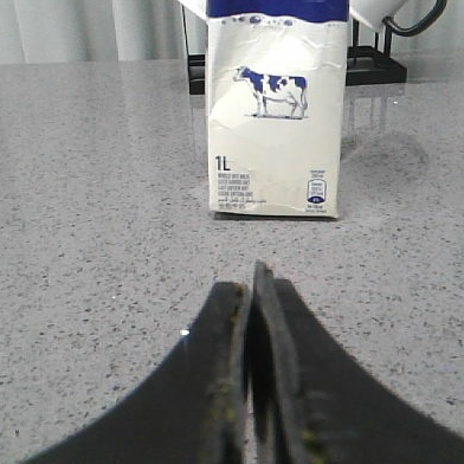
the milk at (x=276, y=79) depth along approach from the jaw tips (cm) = 20.1
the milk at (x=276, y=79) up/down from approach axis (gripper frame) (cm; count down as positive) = -1.9
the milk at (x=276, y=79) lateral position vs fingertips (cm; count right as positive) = +1.8
